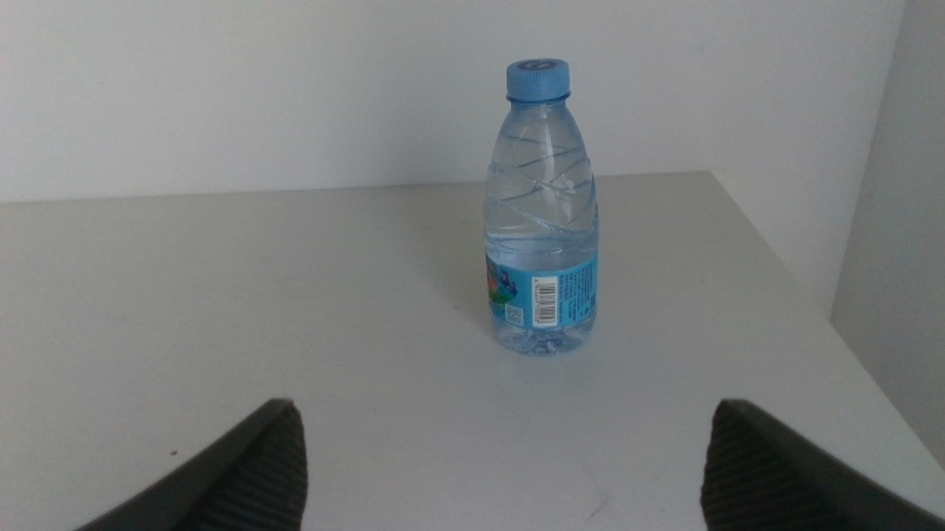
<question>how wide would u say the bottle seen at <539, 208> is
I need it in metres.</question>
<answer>0.061 m</answer>
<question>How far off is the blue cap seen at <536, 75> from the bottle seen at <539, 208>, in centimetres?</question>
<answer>6.9 cm</answer>
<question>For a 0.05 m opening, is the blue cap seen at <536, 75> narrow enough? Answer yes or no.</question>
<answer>Yes</answer>
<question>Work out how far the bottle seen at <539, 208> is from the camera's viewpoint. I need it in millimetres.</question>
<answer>353 mm</answer>
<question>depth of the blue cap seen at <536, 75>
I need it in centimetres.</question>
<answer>32.1 cm</answer>
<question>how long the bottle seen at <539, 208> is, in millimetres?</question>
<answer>168 mm</answer>
